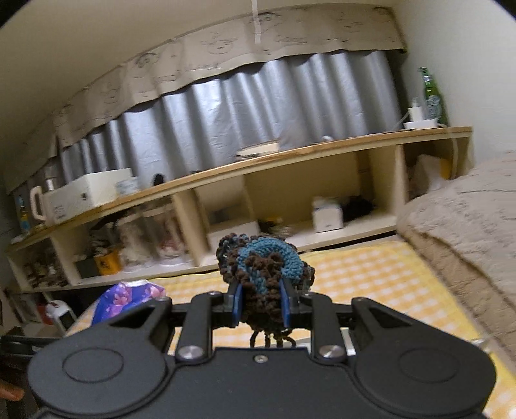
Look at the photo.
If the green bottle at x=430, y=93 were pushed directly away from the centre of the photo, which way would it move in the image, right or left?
right
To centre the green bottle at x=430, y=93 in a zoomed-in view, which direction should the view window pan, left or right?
right
